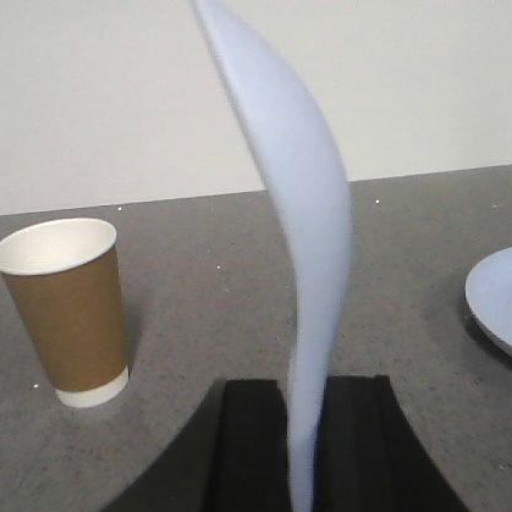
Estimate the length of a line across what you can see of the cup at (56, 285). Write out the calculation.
Actual size ≈ 14.4 cm
Edges: (51, 221), (68, 405)
Apparent size = sqrt((68 - 51)^2 + (405 - 221)^2) = 185 px
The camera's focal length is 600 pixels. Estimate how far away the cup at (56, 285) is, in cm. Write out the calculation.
Depth = focal length * actual size / apparent size = 600 * 14.4 / 185 = 46.7 cm
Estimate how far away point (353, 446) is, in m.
0.096
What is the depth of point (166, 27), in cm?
77.3
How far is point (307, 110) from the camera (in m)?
0.098
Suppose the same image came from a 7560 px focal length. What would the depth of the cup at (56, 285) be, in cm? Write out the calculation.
Depth = focal length * actual size / apparent size = 7560 * 14.4 / 185 = 588.5 cm
